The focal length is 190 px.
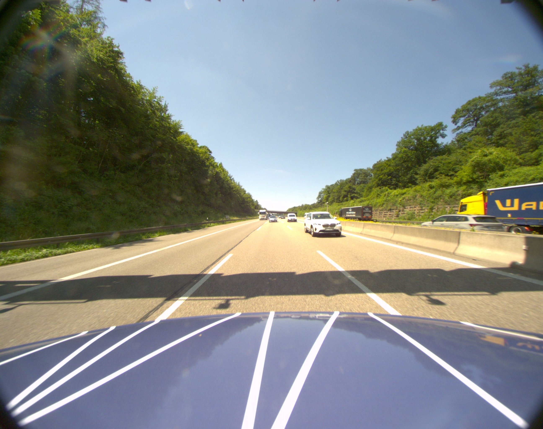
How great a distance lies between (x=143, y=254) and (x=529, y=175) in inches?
1552

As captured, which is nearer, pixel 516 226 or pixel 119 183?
pixel 516 226

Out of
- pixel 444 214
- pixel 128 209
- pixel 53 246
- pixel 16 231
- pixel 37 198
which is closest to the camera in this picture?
pixel 53 246

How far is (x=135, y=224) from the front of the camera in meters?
17.7

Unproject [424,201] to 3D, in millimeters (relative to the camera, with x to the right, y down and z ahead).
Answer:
(30157, -3009, 37943)

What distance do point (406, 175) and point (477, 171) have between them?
4694 centimetres

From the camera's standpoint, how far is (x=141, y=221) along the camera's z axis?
1906cm

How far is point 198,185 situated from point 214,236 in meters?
37.9

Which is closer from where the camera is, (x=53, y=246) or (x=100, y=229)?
(x=53, y=246)

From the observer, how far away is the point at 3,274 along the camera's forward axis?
19.8 ft

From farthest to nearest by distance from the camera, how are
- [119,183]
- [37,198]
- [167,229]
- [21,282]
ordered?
[119,183]
[167,229]
[37,198]
[21,282]

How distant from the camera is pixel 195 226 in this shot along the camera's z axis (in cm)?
2531

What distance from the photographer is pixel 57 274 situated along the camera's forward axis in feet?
19.2

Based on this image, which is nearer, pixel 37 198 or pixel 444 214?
pixel 37 198

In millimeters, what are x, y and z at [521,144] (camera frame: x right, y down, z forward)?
(48059, -13886, 36862)

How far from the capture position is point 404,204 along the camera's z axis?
43.4 m

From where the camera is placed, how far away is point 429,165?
58203 millimetres

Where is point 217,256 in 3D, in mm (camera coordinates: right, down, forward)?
(-2253, 1645, 7875)

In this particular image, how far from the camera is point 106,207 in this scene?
17328 millimetres

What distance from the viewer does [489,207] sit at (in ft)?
56.6

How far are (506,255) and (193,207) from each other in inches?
1558

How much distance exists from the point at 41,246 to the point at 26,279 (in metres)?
3.99

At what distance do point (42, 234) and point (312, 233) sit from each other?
16.2 m
